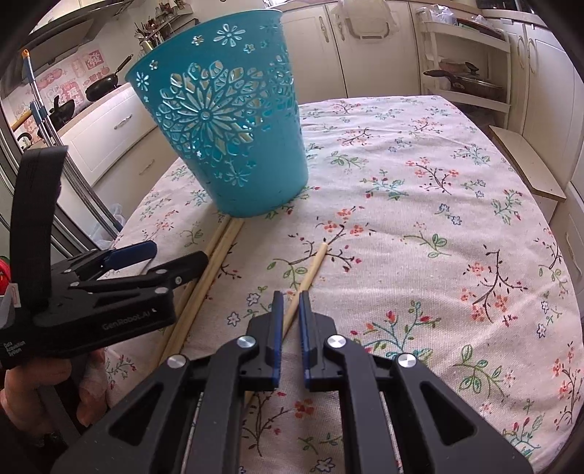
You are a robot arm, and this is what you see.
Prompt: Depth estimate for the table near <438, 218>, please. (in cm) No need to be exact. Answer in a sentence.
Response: The table near <438, 218> sits 14 cm from the camera.

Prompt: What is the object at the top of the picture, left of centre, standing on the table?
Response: It is a teal container with a cut-out flower pattern on its side.

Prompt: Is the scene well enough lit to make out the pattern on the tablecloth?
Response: Yes, the scene is bright enough that the printed flowers and leaves show clearly.

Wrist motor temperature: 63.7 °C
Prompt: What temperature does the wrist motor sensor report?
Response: The wrist motor temperature is reported as 63.7 °C.

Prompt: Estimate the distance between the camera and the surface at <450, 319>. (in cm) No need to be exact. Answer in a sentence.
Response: The z-distance from the camera to the surface at <450, 319> is 9 cm.

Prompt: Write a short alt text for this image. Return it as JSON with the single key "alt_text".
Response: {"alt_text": "A black gripper reaches toward a thin wooden stick on a floral tablecloth, with a teal container standing behind it in a kitchen."}

